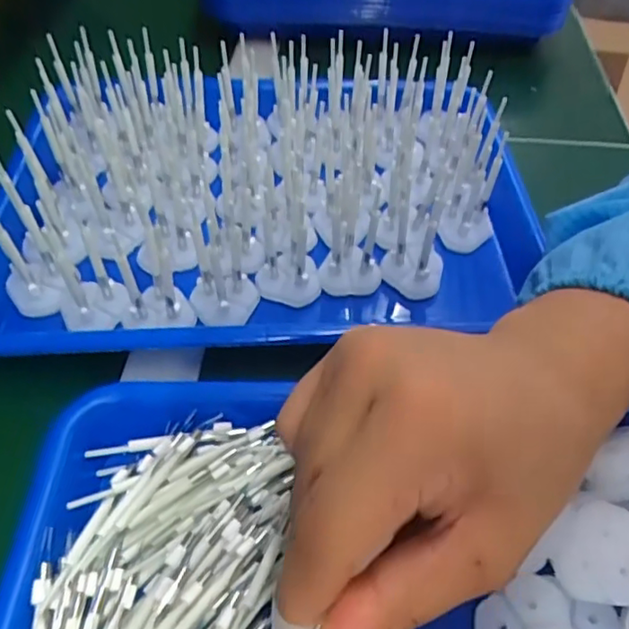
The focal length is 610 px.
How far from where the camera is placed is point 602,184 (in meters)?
0.532

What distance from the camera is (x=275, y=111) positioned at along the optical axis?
0.443m

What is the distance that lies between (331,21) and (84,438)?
41.7 cm

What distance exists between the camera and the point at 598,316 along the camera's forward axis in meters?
0.237

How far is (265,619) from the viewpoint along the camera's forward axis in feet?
0.810

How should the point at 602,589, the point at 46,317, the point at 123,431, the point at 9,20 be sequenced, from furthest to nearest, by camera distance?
the point at 9,20 → the point at 46,317 → the point at 123,431 → the point at 602,589

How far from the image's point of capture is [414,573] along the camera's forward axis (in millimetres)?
180

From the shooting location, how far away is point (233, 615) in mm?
241

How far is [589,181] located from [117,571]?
0.481 metres

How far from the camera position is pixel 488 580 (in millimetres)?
183

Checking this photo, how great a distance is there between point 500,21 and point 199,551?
0.498 metres

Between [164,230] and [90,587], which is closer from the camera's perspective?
[90,587]

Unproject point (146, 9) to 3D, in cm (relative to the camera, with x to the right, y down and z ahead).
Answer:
(-27.1, -49.6, 97.9)

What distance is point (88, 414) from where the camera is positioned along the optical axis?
28.6 cm

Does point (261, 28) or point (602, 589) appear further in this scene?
point (261, 28)

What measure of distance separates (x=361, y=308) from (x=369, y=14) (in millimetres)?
305

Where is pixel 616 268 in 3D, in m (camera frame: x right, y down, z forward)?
(0.127, -0.019, 0.250)

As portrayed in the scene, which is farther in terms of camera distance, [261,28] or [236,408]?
[261,28]

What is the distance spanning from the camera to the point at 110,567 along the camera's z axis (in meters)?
0.252

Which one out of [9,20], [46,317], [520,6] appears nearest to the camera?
[46,317]

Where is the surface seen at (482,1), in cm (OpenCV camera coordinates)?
(14.7, -27.5, 51.4)

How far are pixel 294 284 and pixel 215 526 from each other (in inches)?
5.65

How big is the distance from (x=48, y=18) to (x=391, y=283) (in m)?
0.656
